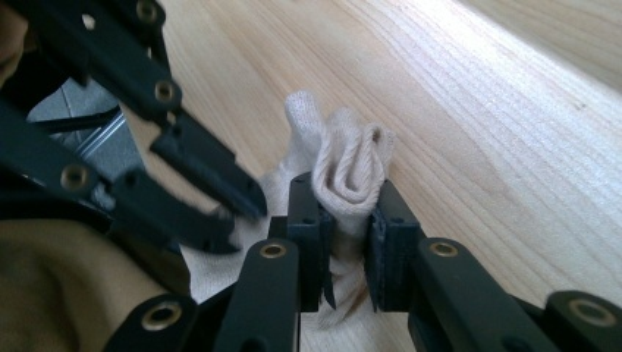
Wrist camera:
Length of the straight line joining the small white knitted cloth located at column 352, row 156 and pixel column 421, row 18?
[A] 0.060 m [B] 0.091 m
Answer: [B]
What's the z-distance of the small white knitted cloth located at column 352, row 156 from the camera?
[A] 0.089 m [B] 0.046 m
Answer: [A]
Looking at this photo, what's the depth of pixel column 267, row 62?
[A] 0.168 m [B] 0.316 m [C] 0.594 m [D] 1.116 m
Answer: [A]
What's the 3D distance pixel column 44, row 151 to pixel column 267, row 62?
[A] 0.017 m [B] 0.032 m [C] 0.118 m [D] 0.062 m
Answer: [C]
